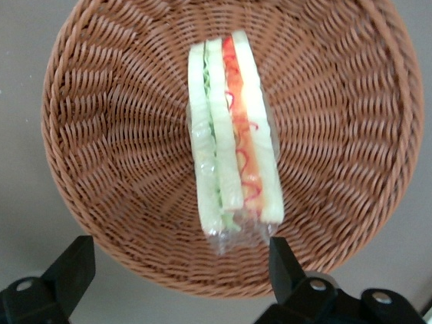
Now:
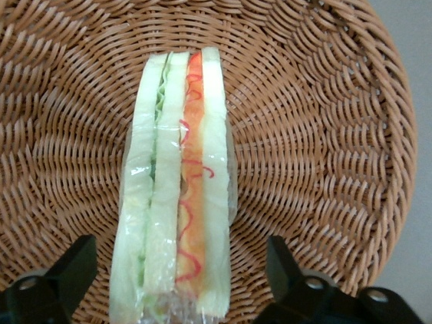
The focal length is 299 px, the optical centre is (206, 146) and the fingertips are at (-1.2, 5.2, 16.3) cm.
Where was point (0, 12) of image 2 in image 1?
[78, 34]
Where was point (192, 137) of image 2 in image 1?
[237, 102]
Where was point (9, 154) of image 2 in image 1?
[92, 143]
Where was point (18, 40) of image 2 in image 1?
[89, 52]
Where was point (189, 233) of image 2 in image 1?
[247, 169]
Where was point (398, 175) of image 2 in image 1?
[408, 110]
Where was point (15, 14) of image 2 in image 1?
[87, 33]
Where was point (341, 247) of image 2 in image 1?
[368, 179]
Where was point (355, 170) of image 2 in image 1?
[373, 113]
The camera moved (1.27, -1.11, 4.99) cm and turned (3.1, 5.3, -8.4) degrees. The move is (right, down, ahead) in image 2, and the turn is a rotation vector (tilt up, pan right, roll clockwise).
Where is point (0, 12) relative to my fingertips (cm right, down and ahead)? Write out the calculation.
Same point in image 1: (78, 34)
Lens distortion: small
With the camera's turn undone = (78, 34) rotated by (-3.1, -5.3, 8.4) degrees = (64, 28)
Disparity in x = 64 − 0 = 64 px
Pixels from centre = 64 − 206 = -142 px
Depth = (focal length × move right − pixels from centre × move ahead) / disparity = (299 × 1.27 − (-142) × 4.99) / 64 = (379.73 − (-708.58)) / 64 = 1088.31 / 64 = 17.0 cm
Right of the camera = (x − centre x) × depth / focal length = (0 − 206) × 17.0 / 299 = -11.7 cm
Down from the camera = (y − centre y) × depth / focal length = (12 − 146) × 17.0 / 299 = -7.6 cm
Offset = (right, down, depth) − fingertips = (-11.7, -7.6, 17.0) − (-1.2, 5.2, 16.3) = (-10.5, -12.8, 0.7) cm
Between the fingers? no
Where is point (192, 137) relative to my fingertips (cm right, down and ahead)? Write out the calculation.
Same point in image 1: (237, 102)
Lens distortion: small
With the camera's turn undone = (237, 102) rotated by (-3.1, -5.3, 8.4) degrees = (214, 122)
Disparity in x = 214 − 192 = 22 px
Pixels from centre = 214 − 206 = 8 px
Depth = (focal length × move right − pixels from centre × move ahead) / disparity = (299 × 1.27 − 8 × 4.99) / 22 = (379.73 − 39.92) / 22 = 339.81 / 22 = 15.4 cm
Right of the camera = (x − centre x) × depth / focal length = (192 − 206) × 15.4 / 299 = -0.7 cm
Down from the camera = (y − centre y) × depth / focal length = (137 − 146) × 15.4 / 299 = -0.5 cm
Offset = (right, down, depth) − fingertips = (-0.7, -0.5, 15.4) − (-1.2, 5.2, 16.3) = (0.5, -5.7, -0.9) cm
Between the fingers? no
